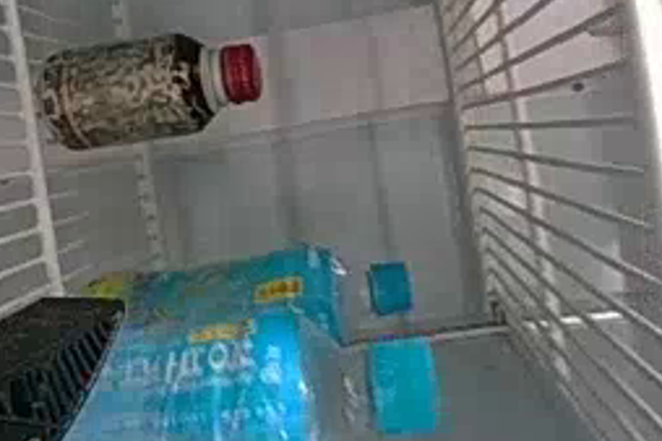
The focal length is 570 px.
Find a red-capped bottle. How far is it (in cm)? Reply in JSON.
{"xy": [131, 92], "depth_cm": 33.2}
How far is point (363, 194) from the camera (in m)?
0.506
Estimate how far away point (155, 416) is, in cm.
18.1
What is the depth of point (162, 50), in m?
0.336
